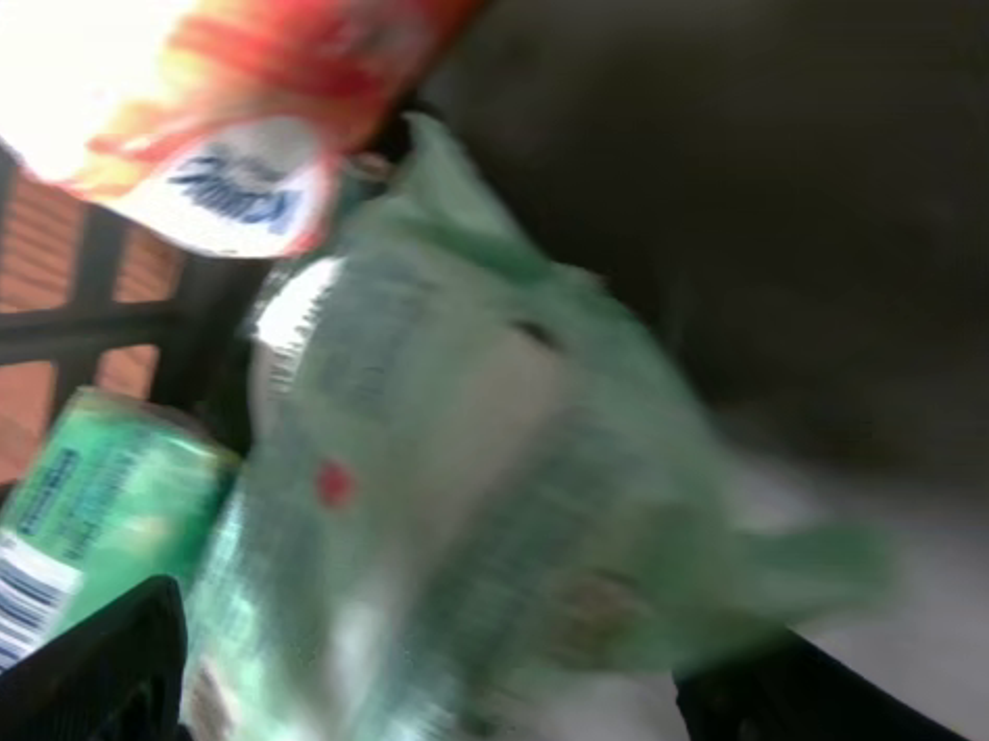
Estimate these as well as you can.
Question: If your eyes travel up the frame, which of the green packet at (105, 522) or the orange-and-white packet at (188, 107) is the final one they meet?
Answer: the orange-and-white packet

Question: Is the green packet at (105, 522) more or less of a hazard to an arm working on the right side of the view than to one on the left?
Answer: less

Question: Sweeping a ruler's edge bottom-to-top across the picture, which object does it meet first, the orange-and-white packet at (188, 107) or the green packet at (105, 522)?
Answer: the green packet

